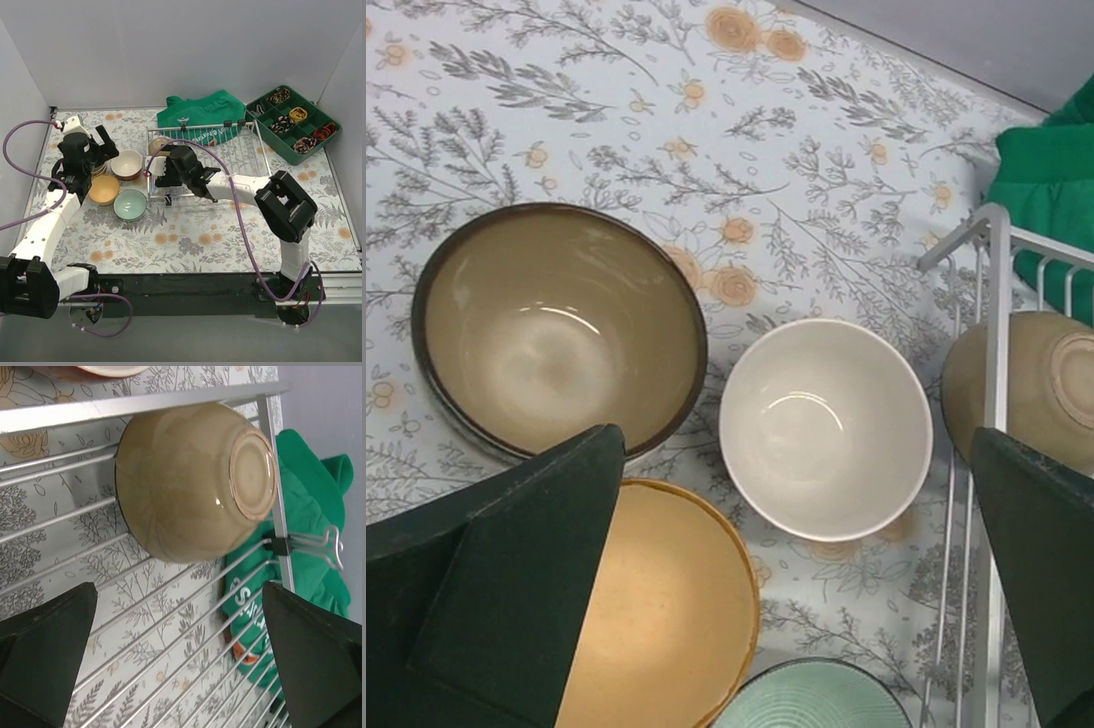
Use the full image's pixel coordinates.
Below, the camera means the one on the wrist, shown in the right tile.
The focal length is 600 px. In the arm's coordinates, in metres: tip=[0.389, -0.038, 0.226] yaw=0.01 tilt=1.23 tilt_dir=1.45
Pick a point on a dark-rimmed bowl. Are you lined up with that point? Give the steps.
Dark-rimmed bowl: at (556, 334)
Where the gripper would land if lowered vertically: (698, 500)
Gap right in the picture ≈ -0.070 m
Gap up in the picture ≈ 0.073 m
Picture right, in the arm's axes = (cos(yaw), sin(yaw)) = (cos(0.01), sin(0.01)) = (1.000, 0.010)
Picture up, in the arm's axes = (-sin(yaw), cos(yaw)) = (-0.010, 1.000)
Move = gap right × picture right + gap up × picture up = -0.070 × (1.000, 0.010) + 0.073 × (-0.010, 1.000) = (-0.071, 0.072) m
New position = tip + move = (0.389, -0.038) + (-0.071, 0.072) = (0.318, 0.034) m
Length of the move = √((-0.071)² + 0.072²) = 0.101 m
Lined up (within 0.02 m)? 0.101 ≥ 0.02, so no
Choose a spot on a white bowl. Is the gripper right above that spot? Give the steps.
White bowl: at (822, 425)
Where the gripper would land if lowered vertically: (698, 500)
Gap right in the picture ≈ 0.080 m
Gap up in the picture ≈ 0.053 m
Picture right, in the arm's axes = (cos(yaw), sin(yaw)) = (cos(0.01), sin(0.01)) = (1.000, 0.010)
Picture up, in the arm's axes = (-sin(yaw), cos(yaw)) = (-0.010, 1.000)
Move = gap right × picture right + gap up × picture up = 0.080 × (1.000, 0.010) + 0.053 × (-0.010, 1.000) = (0.079, 0.054) m
New position = tip + move = (0.389, -0.038) + (0.079, 0.054) = (0.468, 0.016) m
Length of the move = √(0.079² + 0.054²) = 0.096 m
Lined up (within 0.02 m)? 0.096 ≥ 0.02, so no
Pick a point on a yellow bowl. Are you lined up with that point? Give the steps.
Yellow bowl: at (662, 607)
Where the gripper would land if lowered vertically: (698, 500)
Gap right in the picture ≈ -0.006 m
Gap up in the picture ≈ -0.048 m
Picture right, in the arm's axes = (cos(yaw), sin(yaw)) = (cos(0.01), sin(0.01)) = (1.000, 0.010)
Picture up, in the arm's axes = (-sin(yaw), cos(yaw)) = (-0.010, 1.000)
Move = gap right × picture right + gap up × picture up = -0.006 × (1.000, 0.010) + (-0.048) × (-0.010, 1.000) = (-0.006, -0.048) m
New position = tip + move = (0.389, -0.038) + (-0.006, -0.048) = (0.383, -0.086) m
Length of the move = √((-0.006)² + (-0.048)²) = 0.048 m
Lined up (within 0.02 m)? 0.048 ≥ 0.02, so no
